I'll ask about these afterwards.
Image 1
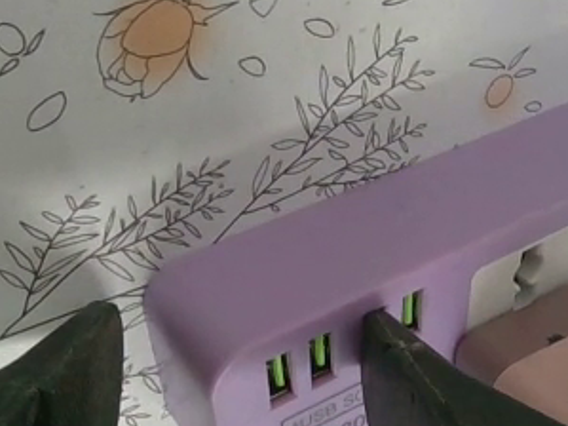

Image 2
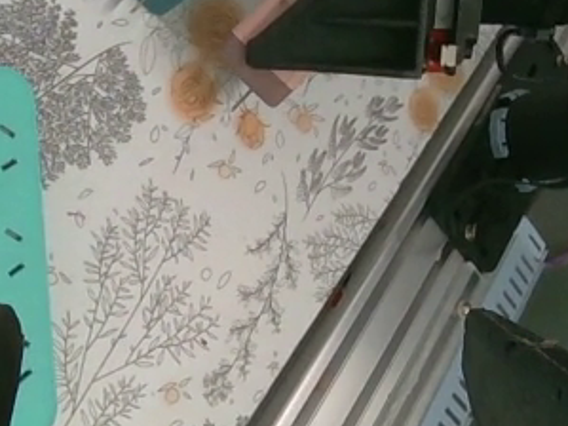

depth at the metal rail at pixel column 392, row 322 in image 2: 45.6 centimetres
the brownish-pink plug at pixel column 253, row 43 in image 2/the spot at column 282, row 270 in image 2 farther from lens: The spot at column 282, row 270 in image 2
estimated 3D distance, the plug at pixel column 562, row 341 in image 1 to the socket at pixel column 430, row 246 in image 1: 3.7 centimetres
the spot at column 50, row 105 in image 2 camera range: 33.6 centimetres
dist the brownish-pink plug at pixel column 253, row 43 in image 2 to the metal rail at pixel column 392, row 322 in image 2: 19.8 centimetres
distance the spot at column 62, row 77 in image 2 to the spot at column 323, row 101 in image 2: 16.2 centimetres
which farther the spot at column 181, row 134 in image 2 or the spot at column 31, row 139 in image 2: The spot at column 181, row 134 in image 2
